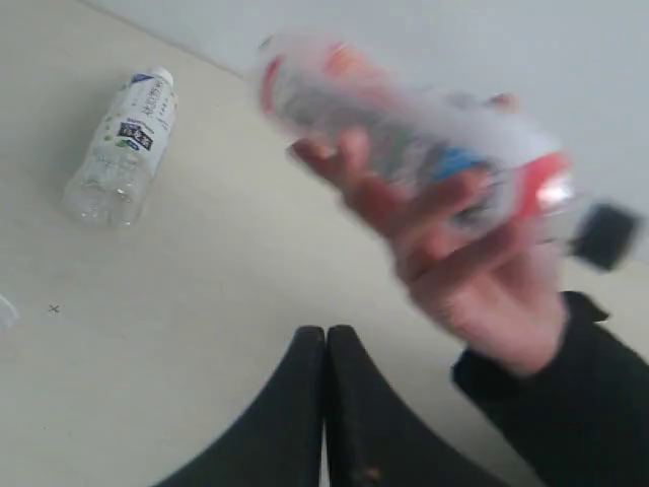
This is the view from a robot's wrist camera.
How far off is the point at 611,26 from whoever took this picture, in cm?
Roughly 44.4 centimetres.
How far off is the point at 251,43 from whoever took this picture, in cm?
Roughly 59.6 centimetres.
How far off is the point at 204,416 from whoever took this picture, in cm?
Roughly 39.0 centimetres.
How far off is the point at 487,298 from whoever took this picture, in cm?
Roughly 23.8 centimetres.
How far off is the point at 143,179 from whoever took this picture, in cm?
Roughly 46.5 centimetres.
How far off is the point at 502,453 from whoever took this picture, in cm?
Roughly 42.9 centimetres.
